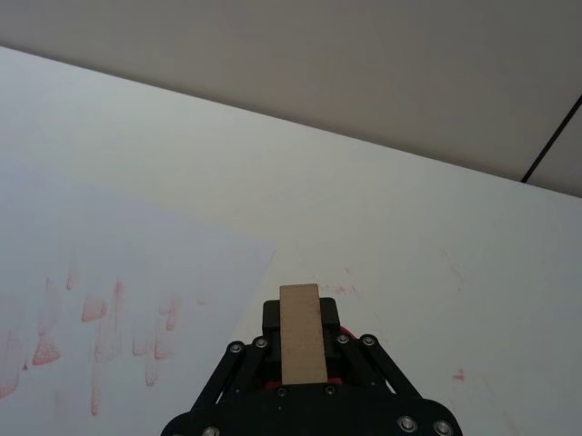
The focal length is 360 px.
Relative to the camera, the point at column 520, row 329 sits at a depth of 0.235 meters.
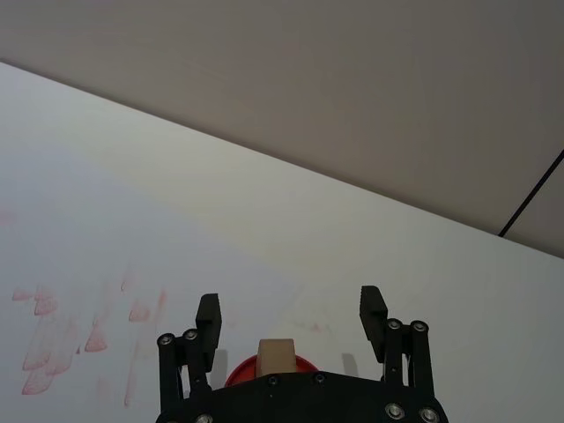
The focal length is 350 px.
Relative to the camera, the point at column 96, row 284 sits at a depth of 0.236 meters.
